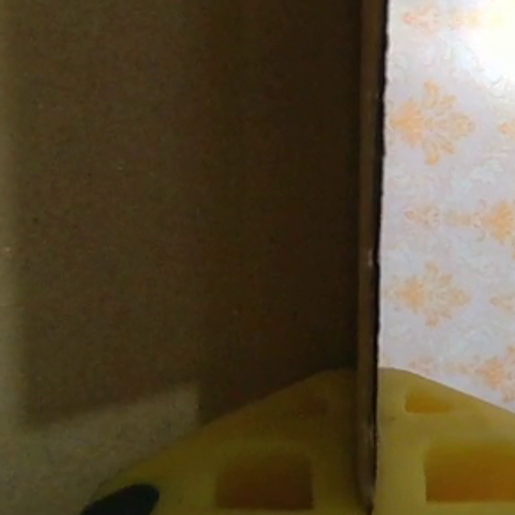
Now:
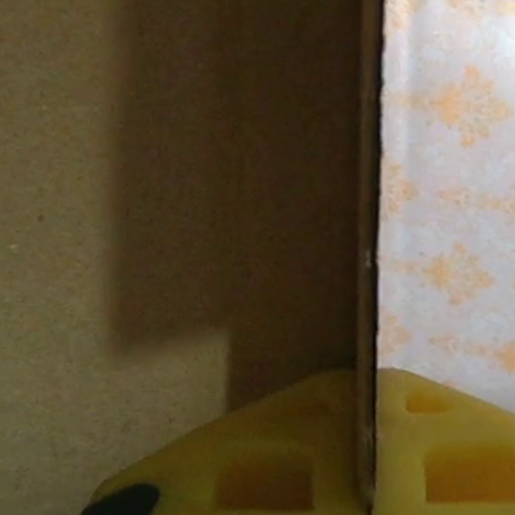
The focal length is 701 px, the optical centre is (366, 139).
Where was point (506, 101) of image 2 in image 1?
[468, 114]
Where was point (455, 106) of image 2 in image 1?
[416, 124]
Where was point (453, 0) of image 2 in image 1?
[406, 17]
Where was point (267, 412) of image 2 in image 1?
on the gripper
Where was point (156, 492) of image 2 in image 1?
on the gripper
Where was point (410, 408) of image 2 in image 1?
on the gripper
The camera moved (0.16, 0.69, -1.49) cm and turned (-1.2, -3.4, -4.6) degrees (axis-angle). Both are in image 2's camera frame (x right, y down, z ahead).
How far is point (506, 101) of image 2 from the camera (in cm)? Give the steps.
Match in image 1: (468, 114)
Lens distortion: small
Corrected for the turn = (468, 114) rotated by (1.2, 3.4, 4.6) degrees = (513, 109)
Parallax in y = 109 − 101 = 8 px, too small to triangulate
Depth ≈ 46.2 cm
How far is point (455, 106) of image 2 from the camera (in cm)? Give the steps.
Match in image 1: (416, 124)
Lens distortion: small
Corrected for the turn = (416, 124) rotated by (1.2, 3.4, 4.6) degrees = (460, 115)
Parallax in y = 115 − 106 = 9 px, too small to triangulate
Depth ≈ 47.5 cm
